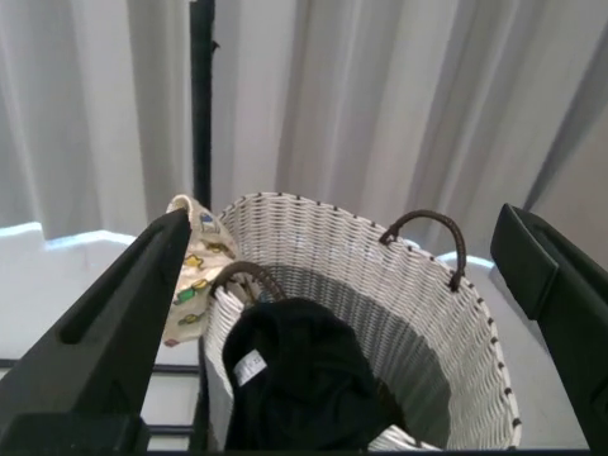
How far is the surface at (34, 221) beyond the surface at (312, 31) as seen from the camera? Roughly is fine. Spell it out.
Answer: Twenty-eight centimetres.
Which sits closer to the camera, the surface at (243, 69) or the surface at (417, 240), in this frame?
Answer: The surface at (243, 69).
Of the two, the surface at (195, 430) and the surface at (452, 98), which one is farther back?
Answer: The surface at (452, 98).
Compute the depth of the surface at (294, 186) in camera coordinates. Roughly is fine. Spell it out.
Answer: One hundred six centimetres.
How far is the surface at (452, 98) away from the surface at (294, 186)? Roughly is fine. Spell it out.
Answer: Forty-five centimetres.
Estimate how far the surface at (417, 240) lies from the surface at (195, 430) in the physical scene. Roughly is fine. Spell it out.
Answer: Seventy-five centimetres.
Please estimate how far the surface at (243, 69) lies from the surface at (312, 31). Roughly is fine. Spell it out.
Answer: Seventeen centimetres.
